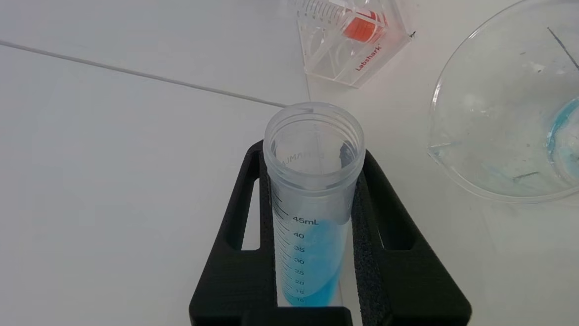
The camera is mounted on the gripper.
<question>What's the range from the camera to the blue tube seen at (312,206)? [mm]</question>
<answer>106mm</answer>
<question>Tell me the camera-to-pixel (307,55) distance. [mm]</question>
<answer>348mm</answer>
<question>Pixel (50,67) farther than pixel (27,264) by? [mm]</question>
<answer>73mm</answer>
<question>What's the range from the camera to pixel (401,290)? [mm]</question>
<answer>67mm</answer>
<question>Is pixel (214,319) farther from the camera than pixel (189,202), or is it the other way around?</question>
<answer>pixel (189,202)</answer>
